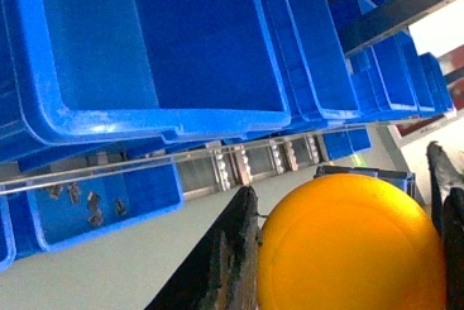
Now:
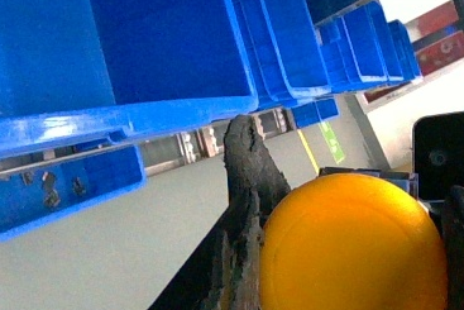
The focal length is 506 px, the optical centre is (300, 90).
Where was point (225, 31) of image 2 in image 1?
[262, 52]
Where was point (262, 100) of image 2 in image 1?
[294, 119]
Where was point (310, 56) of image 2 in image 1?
[340, 82]
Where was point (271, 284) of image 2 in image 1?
moved
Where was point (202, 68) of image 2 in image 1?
[241, 87]
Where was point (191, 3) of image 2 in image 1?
[231, 28]
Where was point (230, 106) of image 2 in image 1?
[266, 120]
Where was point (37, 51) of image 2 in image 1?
[96, 69]
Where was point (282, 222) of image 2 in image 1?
moved
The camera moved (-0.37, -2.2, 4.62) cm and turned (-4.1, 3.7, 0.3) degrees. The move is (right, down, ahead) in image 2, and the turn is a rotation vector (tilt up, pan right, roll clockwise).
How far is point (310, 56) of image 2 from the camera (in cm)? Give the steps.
Match in image 1: (340, 82)
Lens distortion: small
With the camera's turn undone = (340, 82) rotated by (4.1, -3.7, -0.3) degrees = (307, 46)
Shift in y = 46 − 56 = -10 px
Pixels from centre = 46 − 90 = -44 px
Depth = (focal length × move down − pixels from centre × move ahead) / shift = (506 × (-2.2) − (-44) × 4.62) / (-10) = (-1113.2 − (-203.28)) / (-10) = -909.92 / (-10) = 91.0 cm
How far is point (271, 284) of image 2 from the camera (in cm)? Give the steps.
Match in image 1: it moved, so can't triangulate
Estimated depth ≈ 8.9 cm
